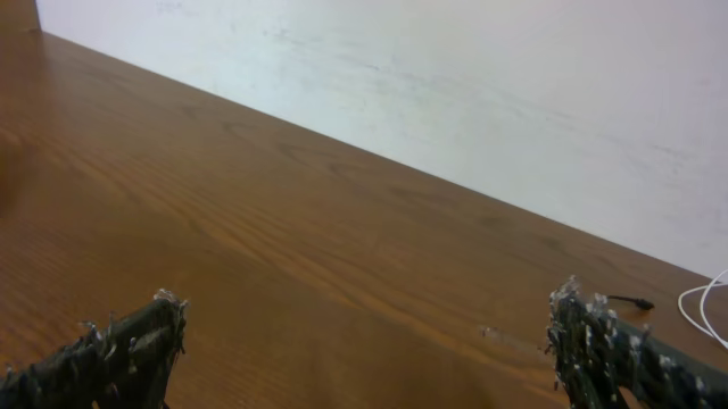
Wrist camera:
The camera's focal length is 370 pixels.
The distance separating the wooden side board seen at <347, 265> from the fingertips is 11 in.
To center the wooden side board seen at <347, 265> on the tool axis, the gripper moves 1 in to the left and 6 in down.
